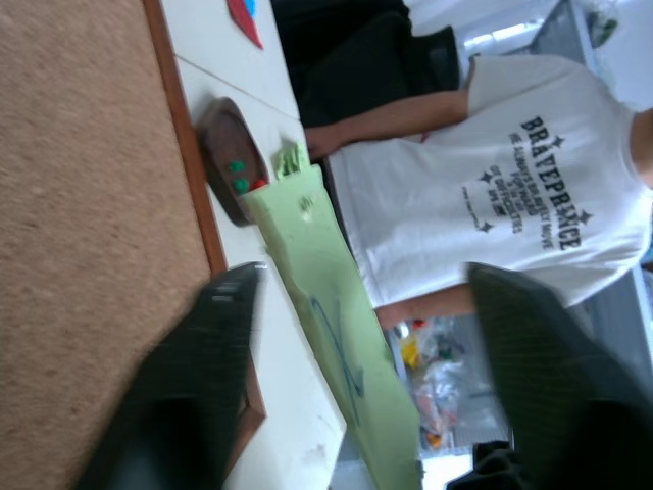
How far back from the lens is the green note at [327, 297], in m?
Around 0.119 m.
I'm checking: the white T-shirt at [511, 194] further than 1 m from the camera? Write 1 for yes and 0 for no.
0
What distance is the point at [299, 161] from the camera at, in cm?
I'd estimate 55.6 cm.
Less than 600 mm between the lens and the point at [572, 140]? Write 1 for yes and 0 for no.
0
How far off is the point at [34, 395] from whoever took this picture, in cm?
Estimated at 13.1 cm.
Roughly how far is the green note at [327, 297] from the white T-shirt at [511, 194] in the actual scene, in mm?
740 mm or so.
